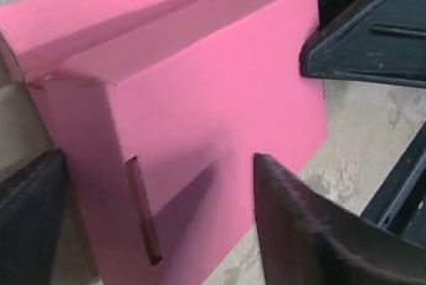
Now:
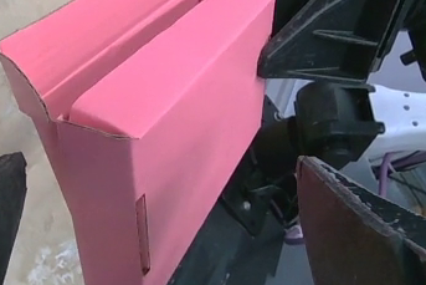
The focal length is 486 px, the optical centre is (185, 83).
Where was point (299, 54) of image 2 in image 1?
moved
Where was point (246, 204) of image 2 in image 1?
out of view
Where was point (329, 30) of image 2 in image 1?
moved
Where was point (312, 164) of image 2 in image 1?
on the gripper
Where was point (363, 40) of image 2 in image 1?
moved
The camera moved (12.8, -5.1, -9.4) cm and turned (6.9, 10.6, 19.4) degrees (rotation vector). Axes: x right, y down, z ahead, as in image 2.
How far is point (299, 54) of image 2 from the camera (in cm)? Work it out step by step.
Same point in image 1: it moved, so can't triangulate
Depth by eye ≈ 24.1 cm
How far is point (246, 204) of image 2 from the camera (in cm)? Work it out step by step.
Same point in image 1: out of view, so can't triangulate
Depth by eye ≈ 52.3 cm
